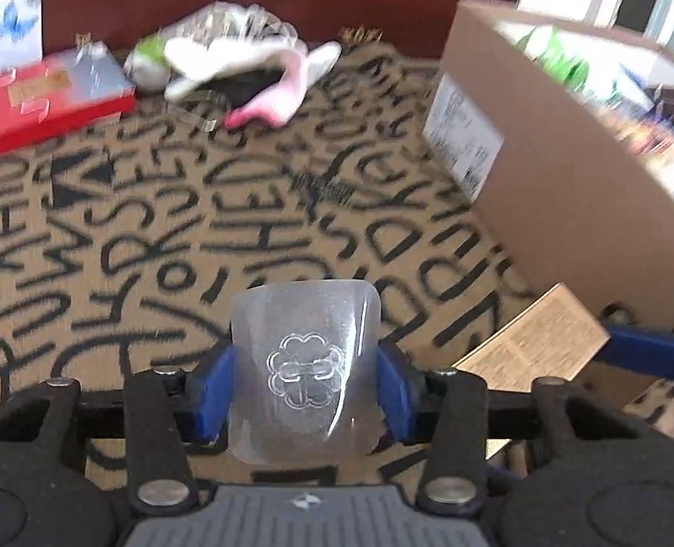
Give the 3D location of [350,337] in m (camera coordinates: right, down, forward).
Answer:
(0.004, 0.018, 0.137)

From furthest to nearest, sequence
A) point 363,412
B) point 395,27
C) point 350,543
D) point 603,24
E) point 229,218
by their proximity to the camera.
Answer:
point 603,24 → point 395,27 → point 229,218 → point 363,412 → point 350,543

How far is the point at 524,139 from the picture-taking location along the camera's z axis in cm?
26.8

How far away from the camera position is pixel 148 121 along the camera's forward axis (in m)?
0.33

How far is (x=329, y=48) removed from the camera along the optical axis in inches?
15.22

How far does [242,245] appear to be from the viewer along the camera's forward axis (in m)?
0.28

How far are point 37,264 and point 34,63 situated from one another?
8.45 inches

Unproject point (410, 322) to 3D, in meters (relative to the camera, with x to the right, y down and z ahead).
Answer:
(0.039, 0.026, 0.259)

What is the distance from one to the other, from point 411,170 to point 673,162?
7.26 inches

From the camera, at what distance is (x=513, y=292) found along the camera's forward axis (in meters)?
0.29

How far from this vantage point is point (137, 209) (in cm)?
27.8

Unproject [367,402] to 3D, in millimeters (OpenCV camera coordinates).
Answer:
(9, 36, 132)

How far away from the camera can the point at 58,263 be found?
24.0cm

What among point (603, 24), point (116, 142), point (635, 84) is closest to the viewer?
point (116, 142)

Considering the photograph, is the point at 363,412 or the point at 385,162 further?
the point at 385,162

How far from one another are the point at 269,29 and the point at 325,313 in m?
0.31

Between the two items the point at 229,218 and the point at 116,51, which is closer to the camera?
the point at 229,218

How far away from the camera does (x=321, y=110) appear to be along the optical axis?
370 millimetres

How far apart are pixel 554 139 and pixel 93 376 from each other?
26.7 centimetres

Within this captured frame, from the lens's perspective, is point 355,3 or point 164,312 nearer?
point 164,312

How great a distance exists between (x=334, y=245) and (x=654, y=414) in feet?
0.72

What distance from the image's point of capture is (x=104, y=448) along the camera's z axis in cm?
18.1

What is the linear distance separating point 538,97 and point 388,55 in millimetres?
225
